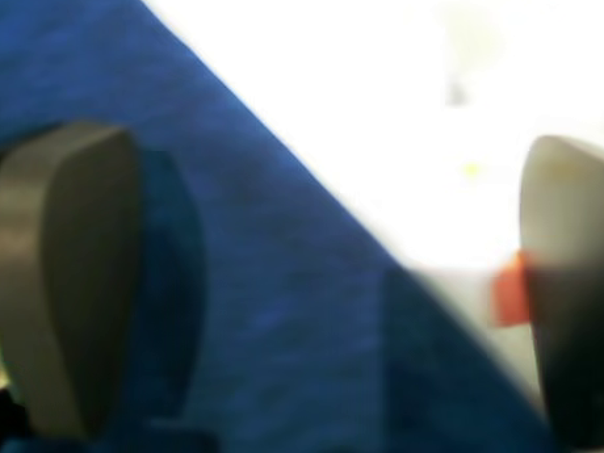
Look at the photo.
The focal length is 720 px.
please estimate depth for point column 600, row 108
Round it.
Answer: 11 centimetres, roughly.
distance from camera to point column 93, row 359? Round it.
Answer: The depth is 9 centimetres.
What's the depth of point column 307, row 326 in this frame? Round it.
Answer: About 12 centimetres from the camera.
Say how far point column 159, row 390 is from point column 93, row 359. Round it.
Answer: Just about 4 centimetres.
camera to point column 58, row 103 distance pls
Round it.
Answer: Its depth is about 12 centimetres.
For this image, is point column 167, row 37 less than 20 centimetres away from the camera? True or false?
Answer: true
